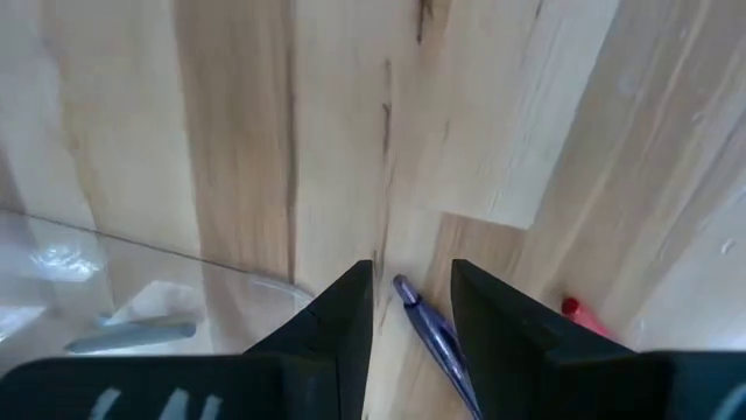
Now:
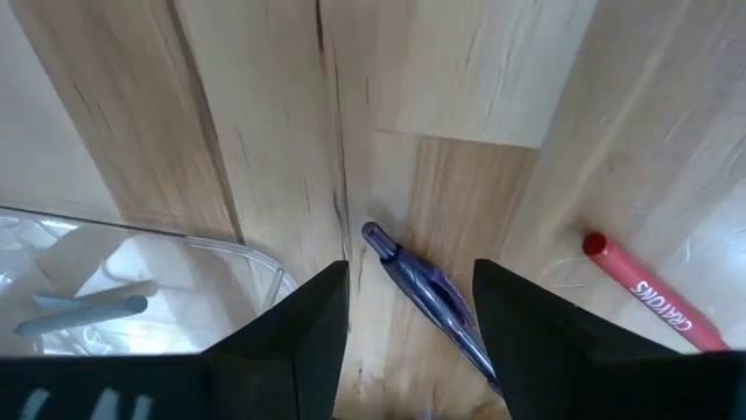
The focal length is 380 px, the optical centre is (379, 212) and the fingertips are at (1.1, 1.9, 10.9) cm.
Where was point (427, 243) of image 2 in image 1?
[440, 298]
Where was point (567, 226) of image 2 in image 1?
[550, 291]
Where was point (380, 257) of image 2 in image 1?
[404, 303]
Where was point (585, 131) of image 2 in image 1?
[560, 220]
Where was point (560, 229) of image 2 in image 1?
[545, 293]
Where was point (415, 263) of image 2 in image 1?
[431, 311]
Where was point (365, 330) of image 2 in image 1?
[378, 380]
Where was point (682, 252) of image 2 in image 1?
[638, 321]
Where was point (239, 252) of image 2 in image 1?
[288, 290]
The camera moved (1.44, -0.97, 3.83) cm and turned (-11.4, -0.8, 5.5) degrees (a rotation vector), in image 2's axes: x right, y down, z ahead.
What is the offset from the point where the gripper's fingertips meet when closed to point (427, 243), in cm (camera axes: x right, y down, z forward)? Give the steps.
In image 1: (440, 298)
Lens distortion: small
Without the rotation = (440, 298) rotated by (11.4, 0.8, -5.5) degrees = (448, 215)
Parallax in y = 215 − 243 = -28 px
Pixels from centre = 215 − 212 = 3 px
Depth = (focal length × move down − pixels from centre × move ahead) ÷ parallax = (380 × (-0.97) − 3 × 3.83) ÷ (-28) = (-368.6 − 11.49) ÷ (-28) = -380.09 ÷ (-28) = 13.6 cm
Right of the camera = (x − centre x) × depth ÷ focal length = (427 − 379) × 13.6 ÷ 380 = 1.7 cm
Down from the camera = (y − centre y) × depth ÷ focal length = (243 − 212) × 13.6 ÷ 380 = 1.1 cm
Offset = (right, down, depth) − fingertips = (1.7, 1.1, 13.6) − (1.1, 1.9, 10.9) = (0.6, -0.8, 2.7) cm
Would the fingertips close on that exact spot? no
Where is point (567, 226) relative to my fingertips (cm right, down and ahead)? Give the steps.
In image 1: (550, 291)
Lens distortion: small
Without the rotation = (550, 291) rotated by (11.4, 0.8, -5.5) degrees = (557, 198)
Parallax in y = 198 − 226 = -28 px
Pixels from centre = 198 − 212 = -14 px
Depth = (focal length × move down − pixels from centre × move ahead) ÷ parallax = (380 × (-0.97) − (-14) × 3.83) ÷ (-28) = (-368.6 − (-53.62)) ÷ (-28) = -314.98 ÷ (-28) = 11.2 cm
Right of the camera = (x − centre x) × depth ÷ focal length = (567 − 379) × 11.2 ÷ 380 = 5.5 cm
Down from the camera = (y − centre y) × depth ÷ focal length = (226 − 212) × 11.2 ÷ 380 = 0.4 cm
Offset = (right, down, depth) − fingertips = (5.5, 0.4, 11.2) − (1.1, 1.9, 10.9) = (4.4, -1.5, 0.3) cm
Would the fingertips close on that exact spot? maybe
